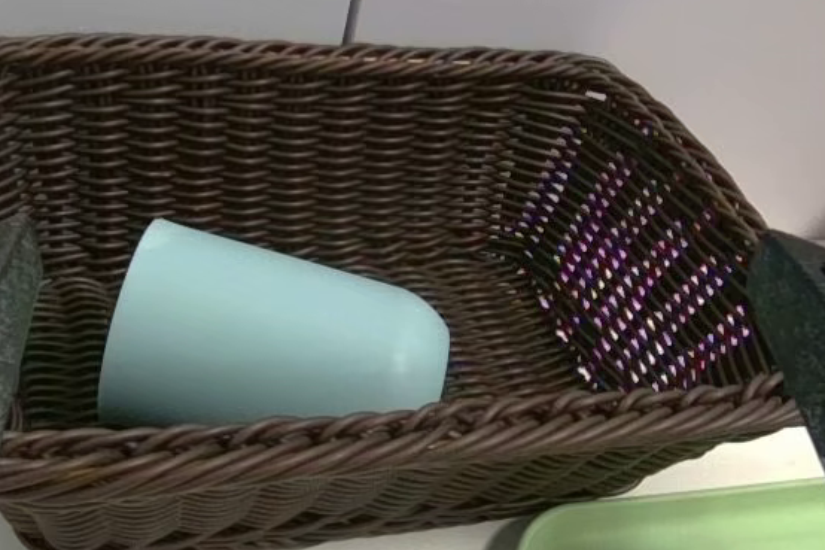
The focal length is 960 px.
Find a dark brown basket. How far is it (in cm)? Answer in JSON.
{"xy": [480, 173], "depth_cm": 43.2}
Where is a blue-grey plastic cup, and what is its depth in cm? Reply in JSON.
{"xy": [255, 333], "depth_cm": 29.5}
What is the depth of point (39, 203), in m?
0.382
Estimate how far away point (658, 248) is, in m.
0.379
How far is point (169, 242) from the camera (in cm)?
30.4
